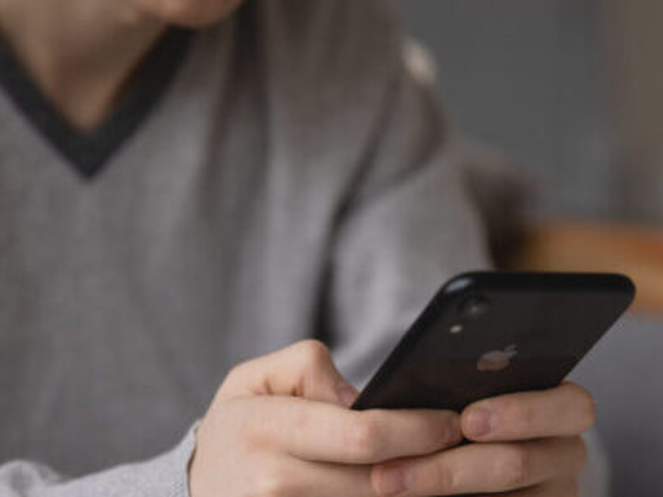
[request] Would you say the spot at (27, 59) is behind the black smartphone at (496, 338), depth-wise, from the camera's view? Return a boolean.
[reply] True
[request] How much distance separates the camera from the spot at (240, 462)? Use cm. Just the number.
[reply] 65.4
[request] Estimate the distance that separates the black smartphone at (496, 338) and the spot at (491, 374). Use cm. Just the number.
[reply] 2.4
[request] Looking at this photo, what's the depth of the spot at (531, 288)? Use cm. Just the number.
[reply] 61.7
